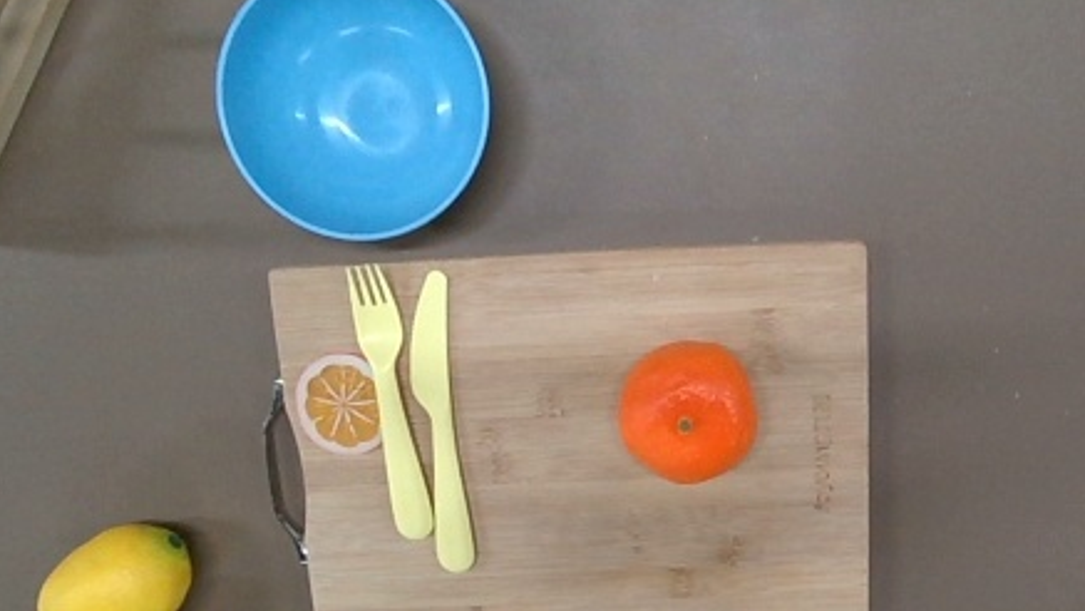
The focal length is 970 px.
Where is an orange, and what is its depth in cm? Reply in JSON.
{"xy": [686, 411], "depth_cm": 48.4}
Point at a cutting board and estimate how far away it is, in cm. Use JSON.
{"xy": [604, 560], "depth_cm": 56.4}
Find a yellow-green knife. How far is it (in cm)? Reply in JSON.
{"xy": [428, 339], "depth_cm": 53.4}
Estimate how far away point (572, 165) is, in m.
0.530
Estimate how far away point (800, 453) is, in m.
0.549
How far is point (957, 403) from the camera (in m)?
0.556
